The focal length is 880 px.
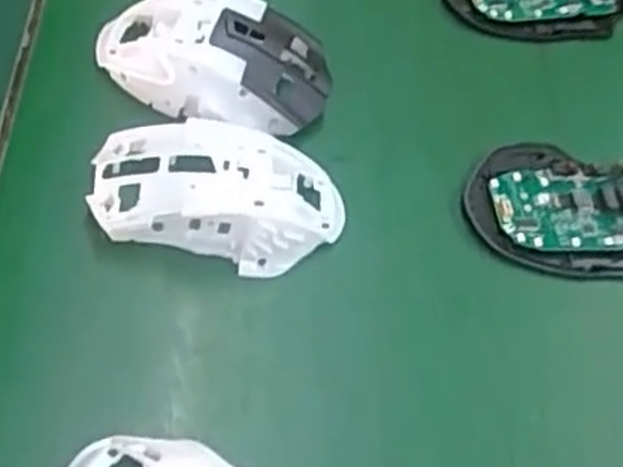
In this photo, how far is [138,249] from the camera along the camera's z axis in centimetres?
38.9

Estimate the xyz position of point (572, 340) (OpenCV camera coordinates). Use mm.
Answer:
(116, 48, 413)

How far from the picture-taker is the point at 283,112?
16.89 inches

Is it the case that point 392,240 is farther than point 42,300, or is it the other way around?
point 392,240

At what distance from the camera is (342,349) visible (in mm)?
386

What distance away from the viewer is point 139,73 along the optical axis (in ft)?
1.385

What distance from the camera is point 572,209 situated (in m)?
0.444

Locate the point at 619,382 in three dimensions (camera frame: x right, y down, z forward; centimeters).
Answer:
(13.3, 6.5, 40.7)

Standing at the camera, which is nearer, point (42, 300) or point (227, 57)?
point (42, 300)

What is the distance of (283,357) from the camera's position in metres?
0.378

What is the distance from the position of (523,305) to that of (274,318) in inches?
4.59

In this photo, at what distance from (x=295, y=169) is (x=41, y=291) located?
0.126 meters

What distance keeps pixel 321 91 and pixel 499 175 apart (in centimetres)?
9.6

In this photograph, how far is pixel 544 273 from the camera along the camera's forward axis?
428 mm

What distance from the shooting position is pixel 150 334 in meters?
0.369

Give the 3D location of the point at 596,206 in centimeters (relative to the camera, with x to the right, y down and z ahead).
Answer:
(13.7, -1.4, 44.7)

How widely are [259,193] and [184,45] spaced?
0.295ft

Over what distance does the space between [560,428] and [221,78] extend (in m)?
0.215

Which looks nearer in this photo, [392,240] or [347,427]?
[347,427]

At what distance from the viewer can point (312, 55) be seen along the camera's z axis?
44.4 centimetres

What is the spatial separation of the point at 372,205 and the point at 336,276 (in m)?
0.045
